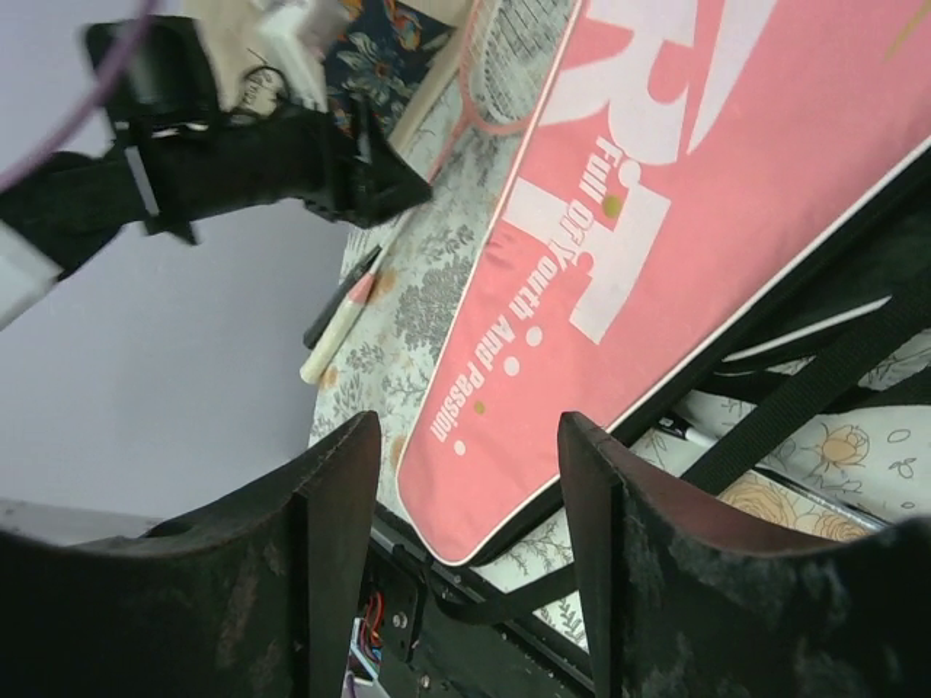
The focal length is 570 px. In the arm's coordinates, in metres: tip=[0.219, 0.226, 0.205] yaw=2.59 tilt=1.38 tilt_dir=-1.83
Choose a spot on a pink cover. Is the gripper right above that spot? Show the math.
Pink cover: pixel (709, 134)
Where the gripper would land: (825, 478)
Gap right in the picture ≈ 0.015 m (measured parallel to the ground, though from here the point appears left of the landing spot)
Gap up in the picture ≈ 0.144 m
Picture right, in the arm's axes = (cos(yaw), sin(yaw)) = (cos(2.59), sin(2.59)) = (-0.852, 0.524)
Picture up, in the arm's axes = (-sin(yaw), cos(yaw)) = (-0.524, -0.852)
Move = gap right × picture right + gap up × picture up = 0.015 × (-0.852, 0.524) + 0.144 × (-0.524, -0.852) = (-0.088, -0.115) m
New position = tip + move = (0.219, 0.226) + (-0.088, -0.115) = (0.131, 0.111) m
Distance to move = √((-0.088)² + (-0.115)²) = 0.145 m
Lined up (within 0.02 m)? 0.145 ≥ 0.02, so no
